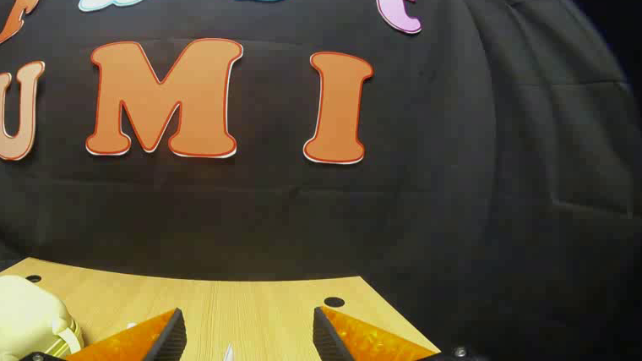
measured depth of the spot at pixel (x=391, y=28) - 0.626 m.
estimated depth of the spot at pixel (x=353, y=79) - 0.623 m.
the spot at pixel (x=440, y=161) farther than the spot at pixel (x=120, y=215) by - 0.222 m.
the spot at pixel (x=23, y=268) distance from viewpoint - 0.377 m.
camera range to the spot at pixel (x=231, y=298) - 0.560 m.
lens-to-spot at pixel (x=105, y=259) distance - 0.527 m.
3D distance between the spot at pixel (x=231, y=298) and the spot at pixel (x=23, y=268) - 0.663 m.
